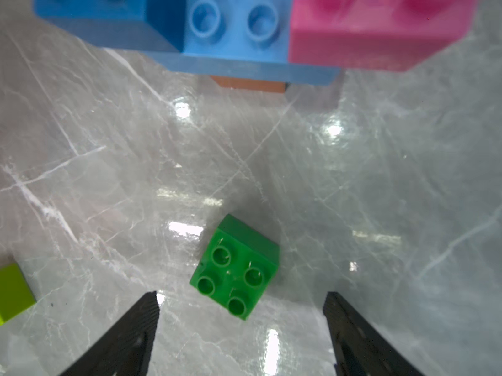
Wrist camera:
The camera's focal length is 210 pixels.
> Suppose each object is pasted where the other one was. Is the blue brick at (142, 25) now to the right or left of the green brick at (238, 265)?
right
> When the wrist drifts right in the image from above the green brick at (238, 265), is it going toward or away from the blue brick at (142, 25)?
away from
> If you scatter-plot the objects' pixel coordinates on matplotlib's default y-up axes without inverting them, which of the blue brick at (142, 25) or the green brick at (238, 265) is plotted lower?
the blue brick
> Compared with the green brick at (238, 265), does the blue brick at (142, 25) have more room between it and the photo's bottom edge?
yes
